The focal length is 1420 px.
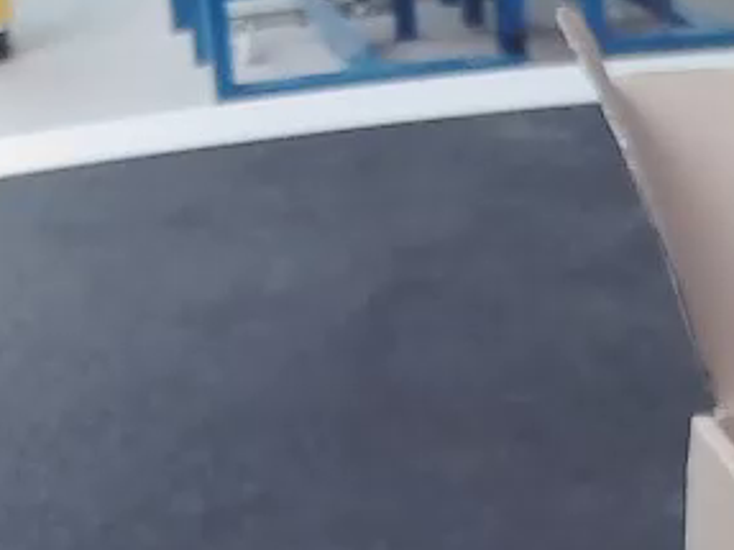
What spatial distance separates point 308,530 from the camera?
502 mm

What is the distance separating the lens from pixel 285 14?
489.5cm

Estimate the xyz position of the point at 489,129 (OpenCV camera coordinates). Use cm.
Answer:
(8.3, -9.9, 94.7)

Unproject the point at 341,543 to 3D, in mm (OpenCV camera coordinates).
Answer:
(-9, 94, 493)

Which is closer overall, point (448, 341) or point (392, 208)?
point (448, 341)

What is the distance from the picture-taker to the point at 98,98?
4285 mm

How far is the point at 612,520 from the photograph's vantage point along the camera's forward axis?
1.616 ft

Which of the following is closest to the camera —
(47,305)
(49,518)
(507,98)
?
(49,518)

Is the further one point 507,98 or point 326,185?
point 507,98

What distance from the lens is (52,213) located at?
2.806 feet

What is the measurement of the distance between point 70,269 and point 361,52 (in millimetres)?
2964

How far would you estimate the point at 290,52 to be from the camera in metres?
4.401

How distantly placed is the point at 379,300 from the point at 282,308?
0.048 meters

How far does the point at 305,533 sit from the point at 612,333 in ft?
0.659

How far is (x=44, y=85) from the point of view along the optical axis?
453.1 cm

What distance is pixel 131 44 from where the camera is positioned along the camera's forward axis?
16.405ft

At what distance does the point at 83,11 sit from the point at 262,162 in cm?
507.2

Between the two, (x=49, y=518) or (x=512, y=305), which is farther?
(x=512, y=305)

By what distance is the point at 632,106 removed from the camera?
43.5 cm

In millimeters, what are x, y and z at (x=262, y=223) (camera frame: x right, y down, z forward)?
(-59, -29, 802)

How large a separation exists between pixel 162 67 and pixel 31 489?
13.604ft

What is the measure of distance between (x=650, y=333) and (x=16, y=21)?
5440mm

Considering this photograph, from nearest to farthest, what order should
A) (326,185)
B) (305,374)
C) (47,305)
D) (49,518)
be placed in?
(49,518)
(305,374)
(47,305)
(326,185)
